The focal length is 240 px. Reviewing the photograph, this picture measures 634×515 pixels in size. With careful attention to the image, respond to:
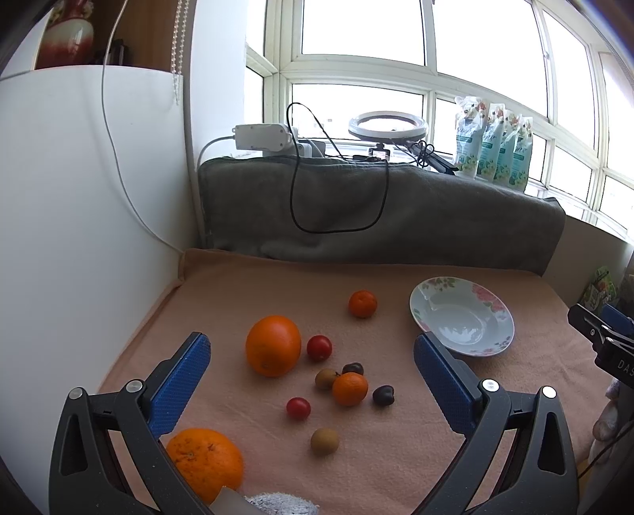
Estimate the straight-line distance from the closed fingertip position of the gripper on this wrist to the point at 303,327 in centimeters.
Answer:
20.8

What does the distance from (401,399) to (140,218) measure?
413mm

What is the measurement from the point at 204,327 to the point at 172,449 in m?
0.202

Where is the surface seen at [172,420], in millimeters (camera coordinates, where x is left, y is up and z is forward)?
(51, -57, 64)

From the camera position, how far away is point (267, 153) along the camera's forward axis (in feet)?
1.341

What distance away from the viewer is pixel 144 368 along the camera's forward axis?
0.785 feet

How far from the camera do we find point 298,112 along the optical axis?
1.010 meters

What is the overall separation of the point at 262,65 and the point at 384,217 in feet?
2.682

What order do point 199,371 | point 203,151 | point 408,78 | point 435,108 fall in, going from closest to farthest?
point 199,371
point 203,151
point 408,78
point 435,108

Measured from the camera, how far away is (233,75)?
459 mm

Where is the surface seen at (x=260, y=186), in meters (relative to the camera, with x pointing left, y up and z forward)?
(0.089, 0.132, 0.400)

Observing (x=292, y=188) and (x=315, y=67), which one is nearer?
(x=292, y=188)

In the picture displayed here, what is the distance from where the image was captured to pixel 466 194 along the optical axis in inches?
14.20

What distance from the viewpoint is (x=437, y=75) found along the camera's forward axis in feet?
2.522

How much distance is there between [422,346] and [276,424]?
0.186 metres

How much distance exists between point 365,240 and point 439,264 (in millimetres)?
173

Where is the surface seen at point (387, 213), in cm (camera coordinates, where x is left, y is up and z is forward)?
(-12.6, 8.3, 39.2)

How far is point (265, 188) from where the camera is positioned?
15.81 inches

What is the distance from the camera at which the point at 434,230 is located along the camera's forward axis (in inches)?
15.54

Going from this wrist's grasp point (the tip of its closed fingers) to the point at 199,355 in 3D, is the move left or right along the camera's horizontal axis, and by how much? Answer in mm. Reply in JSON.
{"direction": "left", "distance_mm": 50}

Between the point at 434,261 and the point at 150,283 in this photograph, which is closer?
the point at 150,283

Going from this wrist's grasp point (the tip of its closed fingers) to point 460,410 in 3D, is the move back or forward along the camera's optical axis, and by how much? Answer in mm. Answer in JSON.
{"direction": "back", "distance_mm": 71}

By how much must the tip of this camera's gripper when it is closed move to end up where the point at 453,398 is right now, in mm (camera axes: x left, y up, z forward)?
(-50, -13, -65)

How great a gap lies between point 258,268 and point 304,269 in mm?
85

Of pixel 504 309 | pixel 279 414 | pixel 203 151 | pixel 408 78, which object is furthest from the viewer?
pixel 408 78

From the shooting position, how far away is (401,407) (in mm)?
218

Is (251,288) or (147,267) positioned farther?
(251,288)
